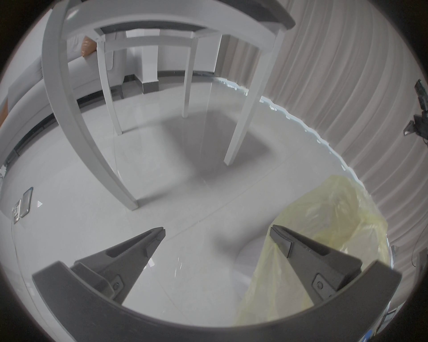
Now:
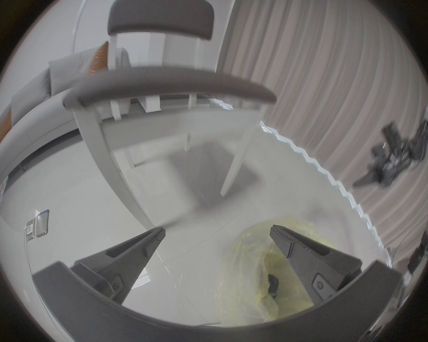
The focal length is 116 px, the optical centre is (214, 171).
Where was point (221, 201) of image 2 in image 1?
[225, 171]
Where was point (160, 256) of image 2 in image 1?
hidden
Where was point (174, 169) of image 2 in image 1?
[168, 134]
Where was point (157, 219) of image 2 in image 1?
[139, 190]
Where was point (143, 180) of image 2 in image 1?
[130, 146]
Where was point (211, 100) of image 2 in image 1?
[215, 79]
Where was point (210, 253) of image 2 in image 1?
[208, 238]
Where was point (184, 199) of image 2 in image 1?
[177, 166]
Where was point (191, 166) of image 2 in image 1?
[189, 132]
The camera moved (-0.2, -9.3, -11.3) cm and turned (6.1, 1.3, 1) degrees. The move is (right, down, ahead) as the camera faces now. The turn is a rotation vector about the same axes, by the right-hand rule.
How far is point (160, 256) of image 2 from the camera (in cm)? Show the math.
In image 1: hidden, so can't triangulate
Depth ~ 30.9 cm
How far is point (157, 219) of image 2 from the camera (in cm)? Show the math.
In image 1: (139, 190)
Lens distortion: too large to triangulate
Depth ~ 39.5 cm
